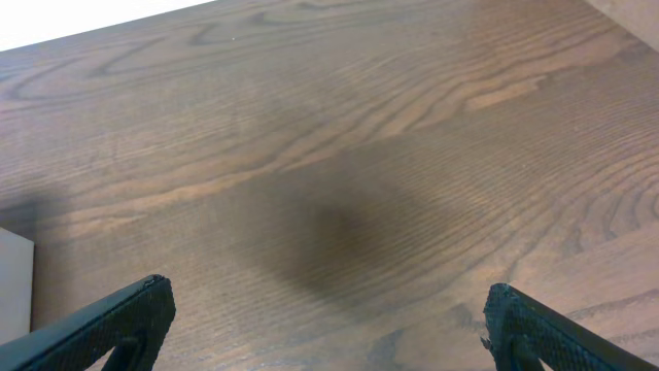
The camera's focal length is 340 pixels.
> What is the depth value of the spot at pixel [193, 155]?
36.2 centimetres
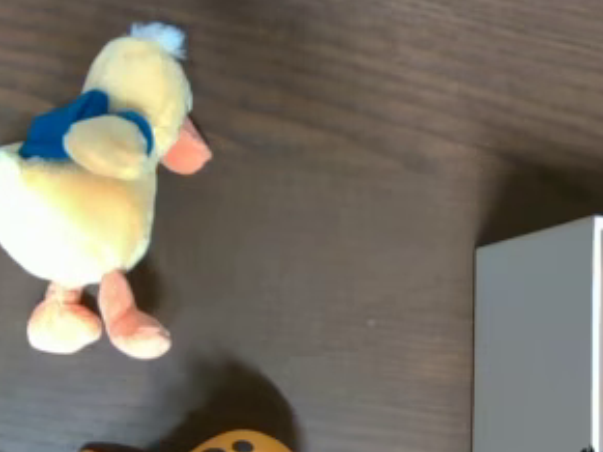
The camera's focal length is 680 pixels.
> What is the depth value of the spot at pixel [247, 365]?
33.1 centimetres
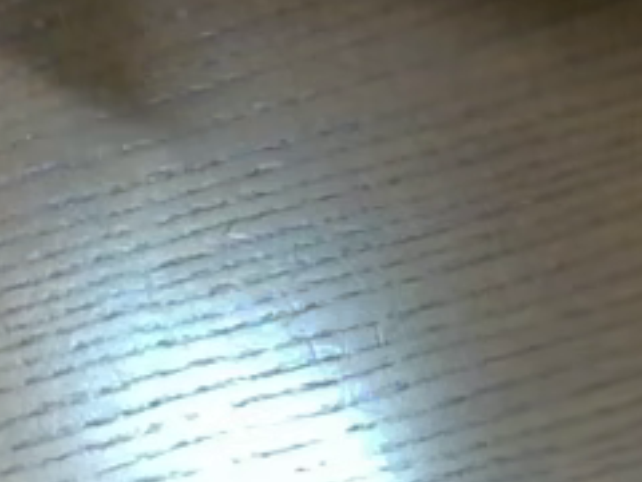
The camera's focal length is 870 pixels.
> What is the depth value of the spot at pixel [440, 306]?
15.9 centimetres
